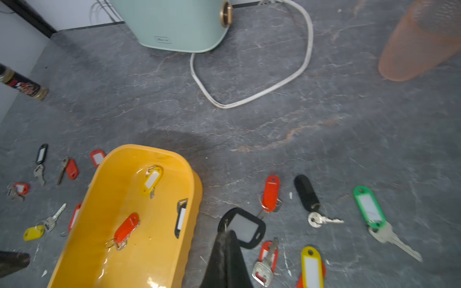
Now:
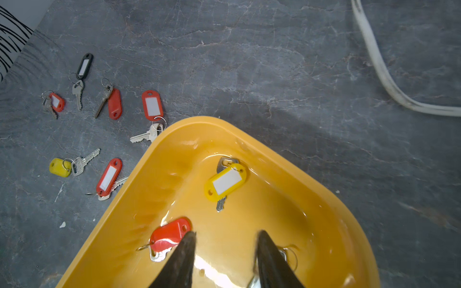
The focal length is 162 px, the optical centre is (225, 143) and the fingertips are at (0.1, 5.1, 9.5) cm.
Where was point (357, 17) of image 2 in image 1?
[193, 77]
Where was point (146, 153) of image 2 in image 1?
[94, 176]
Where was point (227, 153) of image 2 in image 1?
[149, 164]
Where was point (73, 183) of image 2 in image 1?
[47, 238]
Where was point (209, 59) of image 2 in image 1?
[129, 118]
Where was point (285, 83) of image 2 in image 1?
[172, 116]
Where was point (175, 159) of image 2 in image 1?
[116, 177]
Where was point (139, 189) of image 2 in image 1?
[96, 203]
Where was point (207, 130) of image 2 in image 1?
[131, 153]
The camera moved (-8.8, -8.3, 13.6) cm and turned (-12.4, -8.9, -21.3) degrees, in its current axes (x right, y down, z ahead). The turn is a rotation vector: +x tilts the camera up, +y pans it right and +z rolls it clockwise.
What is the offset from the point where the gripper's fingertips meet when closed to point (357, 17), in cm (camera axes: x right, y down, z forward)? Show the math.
Same point in image 1: (193, 77)
Lens distortion: small
Corrected for the turn = (193, 77) rotated by (12.4, 8.9, 21.3) degrees = (252, 29)
Disparity in x = 252 - 357 = -105 px
Pixels from centre = 252 - 225 = 27 px
Depth = (focal length · move right - pixels from centre · move ahead) / disparity = (162 · (-8.8) - 27 · 13.6) / (-105) = (-1425.6 - 367.2) / (-105) = -1792.8 / (-105) = 17.1 cm
Right of the camera ≈ 14.0 cm
Down from the camera ≈ -12.4 cm
From the fingertips = (right, down, depth) - fingertips = (14.0, -12.4, 17.1) - (0.1, 5.1, 9.5) = (13.9, -17.5, 7.6) cm
If I closed now, would that point be between the fingertips? no
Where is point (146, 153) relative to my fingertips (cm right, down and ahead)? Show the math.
Same point in image 1: (94, 176)
Lens distortion: small
Corrected for the turn = (94, 176) rotated by (12.4, 8.9, 21.3) degrees = (133, 99)
Disparity in y = 99 - 153 = -54 px
Pixels from centre = 99 - 143 = -44 px
Depth = (focal length · move down - pixels from centre · move ahead) / disparity = (162 · (-8.3) - (-44) · 13.6) / (-54) = (-1344.6 - (-598.4)) / (-54) = -746.2 / (-54) = 13.8 cm
Right of the camera = (x - centre x) · depth / focal length = (146 - 225) · 13.8 / 162 = -6.7 cm
Down from the camera = (y - centre y) · depth / focal length = (153 - 143) · 13.8 / 162 = 0.9 cm
From the fingertips = (right, down, depth) - fingertips = (-6.7, 0.9, 13.8) - (0.1, 5.1, 9.5) = (-6.8, -4.2, 4.3) cm
If I closed now, would that point be between the fingertips? no
